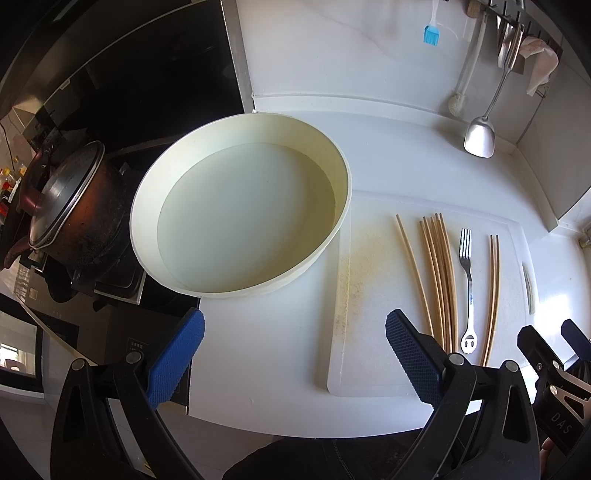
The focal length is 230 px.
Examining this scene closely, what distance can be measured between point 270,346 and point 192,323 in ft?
0.561

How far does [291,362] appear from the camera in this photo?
233 millimetres

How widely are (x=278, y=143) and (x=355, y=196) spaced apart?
0.507ft

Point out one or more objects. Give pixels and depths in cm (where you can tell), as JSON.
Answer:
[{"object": "counter", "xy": [259, 369], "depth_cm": 23.1}, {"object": "dark lidded pot", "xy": [67, 213]}]

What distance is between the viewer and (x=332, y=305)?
0.259 metres

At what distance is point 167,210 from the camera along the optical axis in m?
0.306

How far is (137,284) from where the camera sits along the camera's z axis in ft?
0.921

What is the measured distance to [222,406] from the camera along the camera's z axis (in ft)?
0.691

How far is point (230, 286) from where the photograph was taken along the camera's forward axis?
252 mm

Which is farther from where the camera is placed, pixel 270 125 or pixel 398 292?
pixel 270 125

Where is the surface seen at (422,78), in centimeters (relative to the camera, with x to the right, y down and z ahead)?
(27.1, -36.0, 32.4)

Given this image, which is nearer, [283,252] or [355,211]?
[283,252]

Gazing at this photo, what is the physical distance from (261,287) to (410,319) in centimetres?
18.0

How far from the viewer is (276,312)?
0.854 feet

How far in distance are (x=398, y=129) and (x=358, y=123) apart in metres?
0.089

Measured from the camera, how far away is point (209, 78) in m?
0.306

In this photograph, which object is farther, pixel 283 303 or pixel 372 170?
pixel 372 170

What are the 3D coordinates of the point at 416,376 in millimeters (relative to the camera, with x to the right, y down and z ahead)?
(49, 52, 71)
